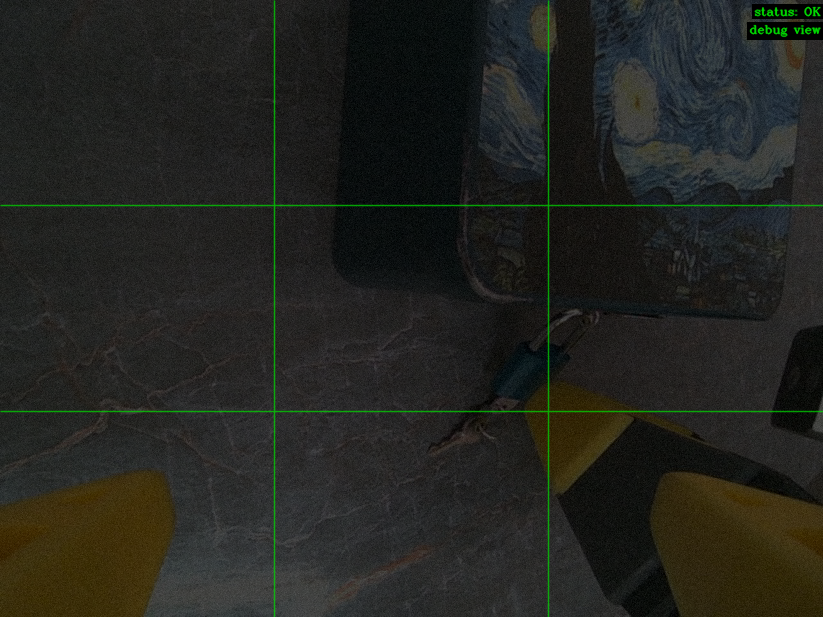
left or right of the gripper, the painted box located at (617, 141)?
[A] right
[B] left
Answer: [A] right
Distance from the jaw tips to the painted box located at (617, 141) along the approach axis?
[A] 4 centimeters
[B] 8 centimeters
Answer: [B] 8 centimeters
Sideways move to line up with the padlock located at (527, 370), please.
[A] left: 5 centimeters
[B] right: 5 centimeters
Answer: [B] right: 5 centimeters
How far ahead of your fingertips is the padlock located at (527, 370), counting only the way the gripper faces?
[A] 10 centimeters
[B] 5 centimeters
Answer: [A] 10 centimeters
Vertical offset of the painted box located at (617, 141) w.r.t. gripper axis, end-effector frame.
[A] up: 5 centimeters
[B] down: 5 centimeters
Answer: [A] up: 5 centimeters
